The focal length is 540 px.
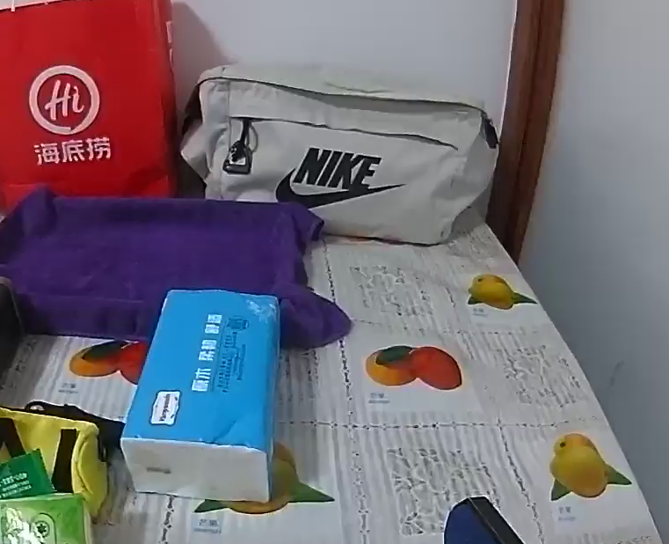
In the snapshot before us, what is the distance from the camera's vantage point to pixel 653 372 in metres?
0.533

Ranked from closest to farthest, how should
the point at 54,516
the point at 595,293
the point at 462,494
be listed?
the point at 54,516
the point at 462,494
the point at 595,293

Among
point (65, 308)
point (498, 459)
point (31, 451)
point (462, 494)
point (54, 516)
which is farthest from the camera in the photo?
point (65, 308)

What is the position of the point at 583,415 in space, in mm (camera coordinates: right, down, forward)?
(220, 113, 422)

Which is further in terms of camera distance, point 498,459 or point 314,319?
point 314,319

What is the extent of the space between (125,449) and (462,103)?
20.43 inches

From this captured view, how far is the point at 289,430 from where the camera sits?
1.231ft

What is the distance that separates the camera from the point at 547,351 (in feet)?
1.611

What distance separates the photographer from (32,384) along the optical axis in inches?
14.91

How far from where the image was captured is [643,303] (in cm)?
55.8

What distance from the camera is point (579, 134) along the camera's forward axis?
66.7 centimetres

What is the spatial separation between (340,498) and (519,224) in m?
0.611

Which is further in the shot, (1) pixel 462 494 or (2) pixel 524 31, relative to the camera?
(2) pixel 524 31

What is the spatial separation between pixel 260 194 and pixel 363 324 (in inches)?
8.22

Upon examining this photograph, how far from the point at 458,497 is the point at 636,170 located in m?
0.446

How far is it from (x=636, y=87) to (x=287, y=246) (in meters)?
0.454

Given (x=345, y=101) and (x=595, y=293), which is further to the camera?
(x=595, y=293)

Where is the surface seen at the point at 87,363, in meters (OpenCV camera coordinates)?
(-0.201, 0.074, 0.407)

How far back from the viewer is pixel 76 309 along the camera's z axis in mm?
421

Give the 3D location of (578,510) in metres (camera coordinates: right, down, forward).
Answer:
(0.183, 0.159, 0.335)

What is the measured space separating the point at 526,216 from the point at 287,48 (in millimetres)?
429

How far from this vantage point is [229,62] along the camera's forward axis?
2.220 ft

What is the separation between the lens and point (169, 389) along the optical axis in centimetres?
31.7
